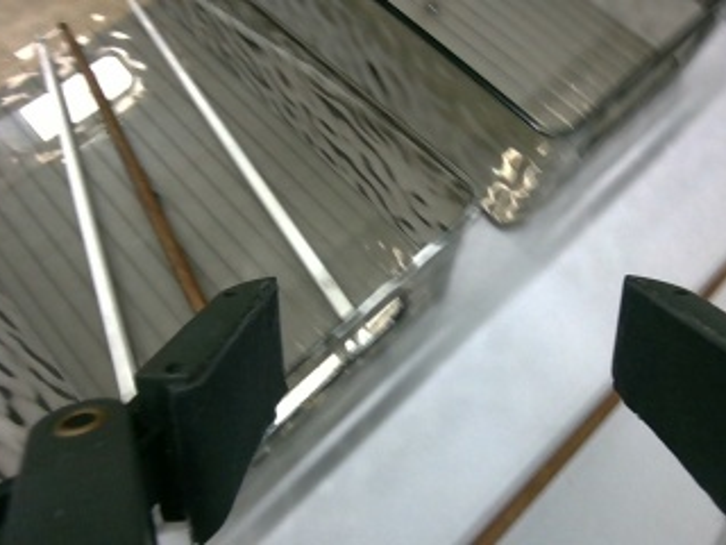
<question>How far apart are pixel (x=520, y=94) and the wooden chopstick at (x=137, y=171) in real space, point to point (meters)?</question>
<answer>0.199</answer>
